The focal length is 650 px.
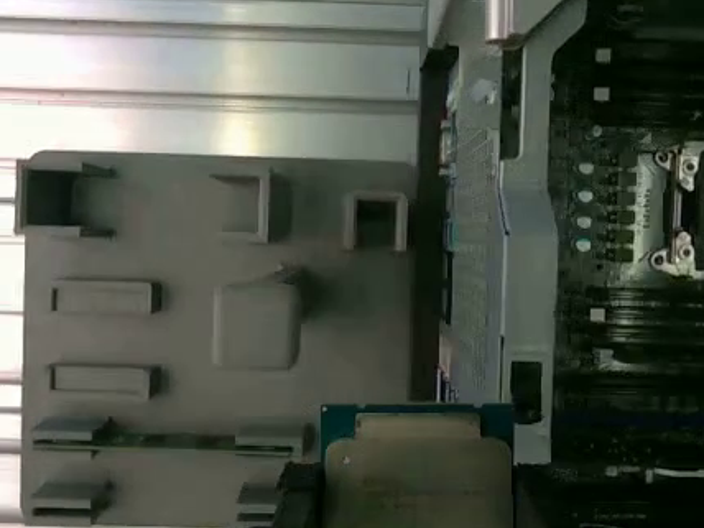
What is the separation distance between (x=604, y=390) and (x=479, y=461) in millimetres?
235

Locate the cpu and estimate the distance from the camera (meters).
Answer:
[416, 504], 0.143 meters

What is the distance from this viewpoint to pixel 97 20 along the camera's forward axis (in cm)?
36.2

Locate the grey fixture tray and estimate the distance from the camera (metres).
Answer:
[185,349], 0.363 metres

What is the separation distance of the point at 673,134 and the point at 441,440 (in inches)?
10.80

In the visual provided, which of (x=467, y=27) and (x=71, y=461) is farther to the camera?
(x=71, y=461)

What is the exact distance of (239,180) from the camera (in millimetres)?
344

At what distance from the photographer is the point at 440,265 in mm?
350

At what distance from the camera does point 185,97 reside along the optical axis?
1.191 ft

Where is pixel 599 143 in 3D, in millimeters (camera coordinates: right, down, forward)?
(134, -65, 343)

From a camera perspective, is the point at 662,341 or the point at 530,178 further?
the point at 662,341

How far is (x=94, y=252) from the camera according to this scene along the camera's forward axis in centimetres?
36.2

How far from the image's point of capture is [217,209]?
359mm

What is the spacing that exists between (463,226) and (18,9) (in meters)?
0.277

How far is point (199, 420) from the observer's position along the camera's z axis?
365 millimetres

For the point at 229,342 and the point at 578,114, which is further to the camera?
the point at 578,114

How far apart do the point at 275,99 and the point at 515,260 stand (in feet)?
0.686

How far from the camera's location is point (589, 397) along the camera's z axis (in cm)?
34.9

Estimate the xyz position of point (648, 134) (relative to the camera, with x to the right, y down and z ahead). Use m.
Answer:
(0.161, -0.070, 0.343)
